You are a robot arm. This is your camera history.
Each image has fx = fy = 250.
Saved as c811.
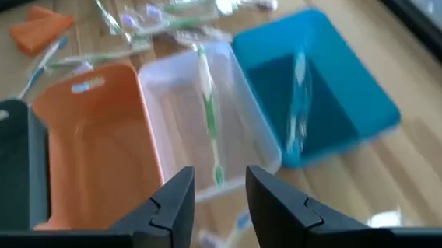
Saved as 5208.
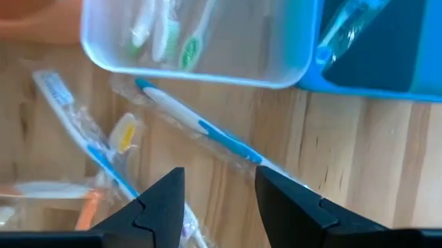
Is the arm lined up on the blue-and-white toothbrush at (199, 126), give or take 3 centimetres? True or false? True.
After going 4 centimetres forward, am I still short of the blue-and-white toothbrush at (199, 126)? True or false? True.
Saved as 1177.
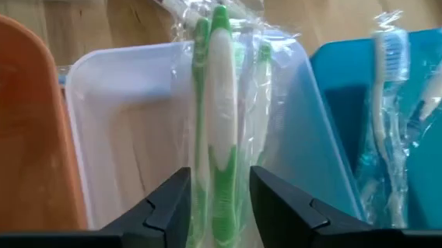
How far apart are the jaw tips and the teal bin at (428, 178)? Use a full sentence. The Euclidean distance from the gripper fingertips to the teal bin at (428, 178) is 19.8 centimetres.
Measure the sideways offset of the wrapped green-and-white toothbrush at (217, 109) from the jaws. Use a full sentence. Lining my fingers up with the wrapped green-and-white toothbrush at (217, 109) takes a sideways move of 0.3 centimetres left.
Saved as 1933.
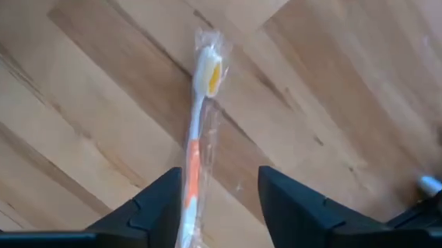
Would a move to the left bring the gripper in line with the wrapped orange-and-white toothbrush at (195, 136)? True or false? True.
